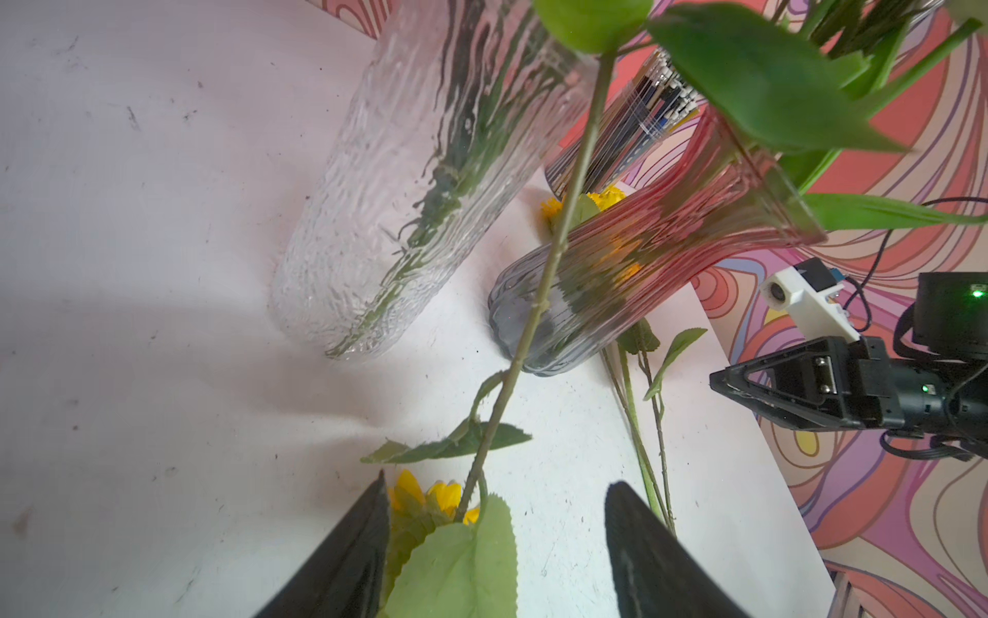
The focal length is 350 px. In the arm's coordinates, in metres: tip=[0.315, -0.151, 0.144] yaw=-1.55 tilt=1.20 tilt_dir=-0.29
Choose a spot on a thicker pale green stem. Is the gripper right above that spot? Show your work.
Thicker pale green stem: pixel (598, 101)
Where the gripper would land: (341, 532)
Offset right in the picture ≈ -0.010 m, after correcting for the viewing angle (in raw pixels, the point is right of the landing spot)
Offset up in the picture ≈ 0.089 m
Picture right, in the arm's axes = (cos(yaw), sin(yaw)) = (cos(-1.55), sin(-1.55)) = (0.021, -1.000)
Picture up, in the arm's axes = (-sin(yaw), cos(yaw)) = (1.000, 0.021)
Move = offset right × picture right + offset up × picture up = -0.010 × (0.021, -1.000) + 0.089 × (1.000, 0.021) = (0.089, 0.012) m
New position = tip + move = (0.315, -0.151) + (0.089, 0.012) = (0.404, -0.139) m
Length of the move = √(0.089² + 0.012²) = 0.090 m
Lined up (within 0.02 m)? 0.090 ≥ 0.02, so no
